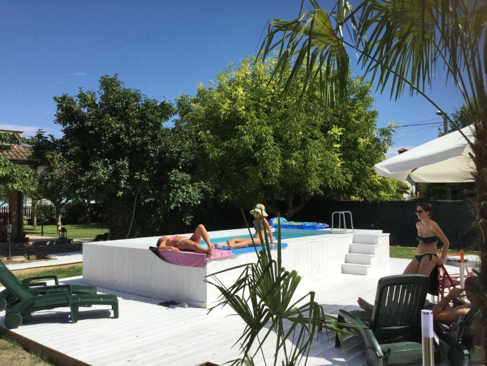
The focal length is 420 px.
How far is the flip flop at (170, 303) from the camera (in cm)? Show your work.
Edge pixels: (159, 305), (177, 302)
Physical span ≈ 28.6 cm
Span in the image = √((177 − 159)² + (305 − 302)²) = 18 px
Depth = focal length × physical span ÷ span in the image = 420 × 28.6 ÷ 18 = 667.3 cm
